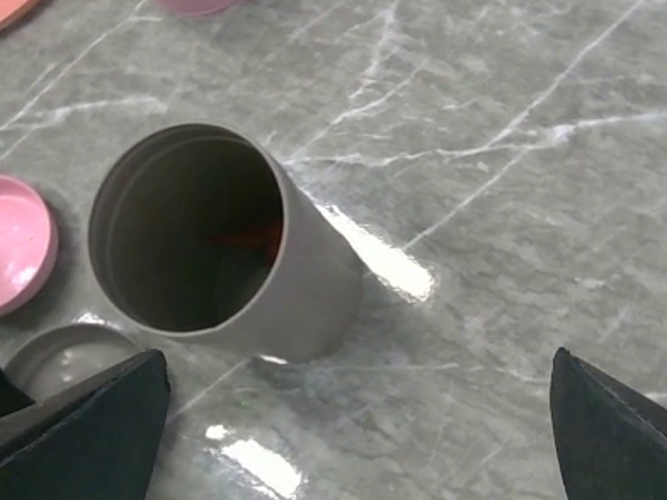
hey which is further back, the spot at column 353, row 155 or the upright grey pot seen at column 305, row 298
The spot at column 353, row 155, by depth.

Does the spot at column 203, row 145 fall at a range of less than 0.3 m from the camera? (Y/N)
N.

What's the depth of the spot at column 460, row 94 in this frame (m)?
Approximately 0.467 m.

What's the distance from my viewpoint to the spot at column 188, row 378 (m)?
Around 0.466 m.

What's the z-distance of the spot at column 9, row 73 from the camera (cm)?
Roughly 57.0 cm from the viewpoint.

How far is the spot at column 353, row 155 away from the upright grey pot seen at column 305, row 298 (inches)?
Approximately 6.1 in.

